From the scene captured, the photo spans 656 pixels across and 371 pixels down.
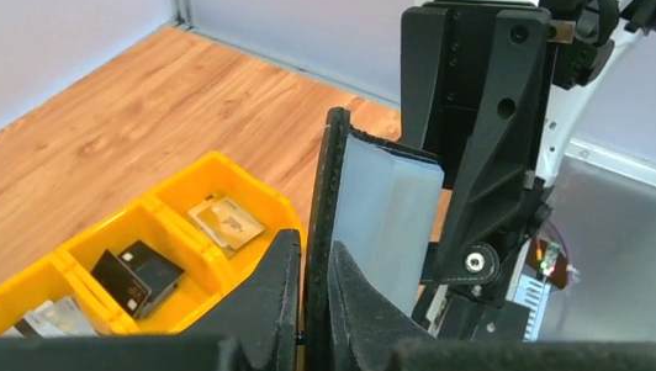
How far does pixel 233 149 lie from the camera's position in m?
0.844

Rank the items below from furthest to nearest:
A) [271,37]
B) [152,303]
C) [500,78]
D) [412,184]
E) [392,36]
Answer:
[271,37] → [392,36] → [152,303] → [500,78] → [412,184]

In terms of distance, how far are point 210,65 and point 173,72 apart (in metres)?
0.070

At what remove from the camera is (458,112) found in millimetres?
267

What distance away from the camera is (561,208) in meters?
0.802

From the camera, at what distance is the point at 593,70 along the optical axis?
36.6 centimetres

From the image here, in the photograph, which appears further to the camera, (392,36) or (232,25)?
(232,25)

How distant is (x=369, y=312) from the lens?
9.2 cm

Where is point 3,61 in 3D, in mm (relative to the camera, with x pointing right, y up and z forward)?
(-510, 195, 817)

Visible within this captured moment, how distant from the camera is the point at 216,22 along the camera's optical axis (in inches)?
44.93

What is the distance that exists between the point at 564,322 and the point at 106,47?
897 mm

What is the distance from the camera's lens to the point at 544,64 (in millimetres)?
236

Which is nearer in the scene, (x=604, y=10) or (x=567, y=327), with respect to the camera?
(x=604, y=10)

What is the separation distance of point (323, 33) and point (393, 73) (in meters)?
0.157

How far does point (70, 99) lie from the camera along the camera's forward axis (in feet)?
2.981

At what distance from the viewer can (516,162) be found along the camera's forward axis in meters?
0.258

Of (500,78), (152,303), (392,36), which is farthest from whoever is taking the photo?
(392,36)

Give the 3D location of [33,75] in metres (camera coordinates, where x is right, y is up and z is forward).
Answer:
(-0.493, 0.184, 0.876)

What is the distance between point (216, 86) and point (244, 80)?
0.054 meters

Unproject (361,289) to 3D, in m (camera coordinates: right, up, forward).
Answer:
(0.006, -0.020, 0.103)

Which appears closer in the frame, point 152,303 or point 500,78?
point 500,78

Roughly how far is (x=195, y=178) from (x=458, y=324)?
0.386 m

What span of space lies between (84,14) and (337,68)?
1.560 feet
